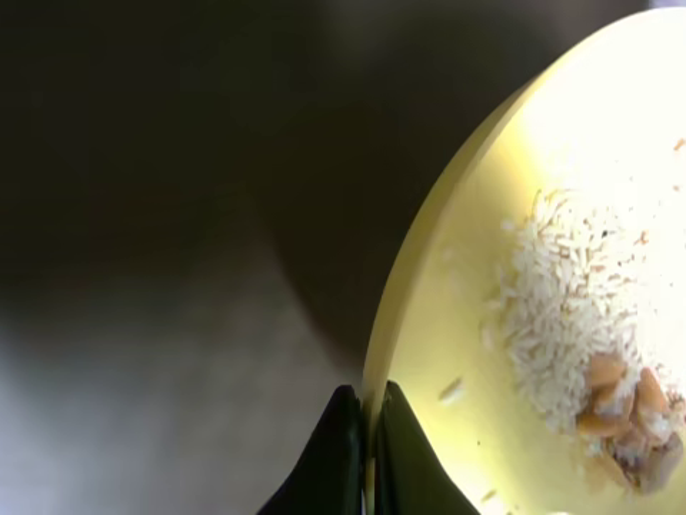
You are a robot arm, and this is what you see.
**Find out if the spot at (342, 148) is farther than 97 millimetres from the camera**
yep

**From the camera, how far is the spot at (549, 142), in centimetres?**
approx. 10.7 centimetres

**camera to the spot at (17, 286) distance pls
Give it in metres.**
approx. 0.121 metres

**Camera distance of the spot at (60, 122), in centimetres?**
approx. 12.4 centimetres

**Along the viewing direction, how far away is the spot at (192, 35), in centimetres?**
approx. 14.1 centimetres

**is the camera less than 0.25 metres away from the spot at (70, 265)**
yep

